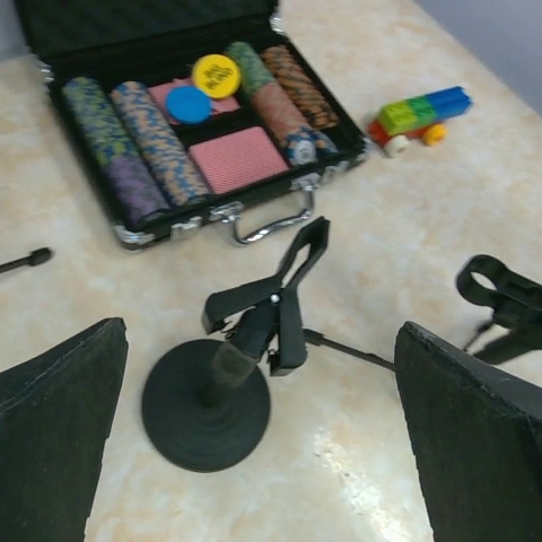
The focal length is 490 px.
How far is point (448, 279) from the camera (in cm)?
53.5
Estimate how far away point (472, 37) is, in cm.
78.8
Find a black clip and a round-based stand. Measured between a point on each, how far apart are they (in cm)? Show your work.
Black clip: at (534, 313), depth ≈ 30.2 cm
Round-based stand: at (206, 435), depth ≈ 39.5 cm
Offset in the image plane ≈ 23.9 cm
Depth offset = 39.5 - 30.2 = 9.3 cm
Total distance = √(offset in the image plane² + depth offset²) = √(23.9² + 9.3²) = 25.6 cm
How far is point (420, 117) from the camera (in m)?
0.573
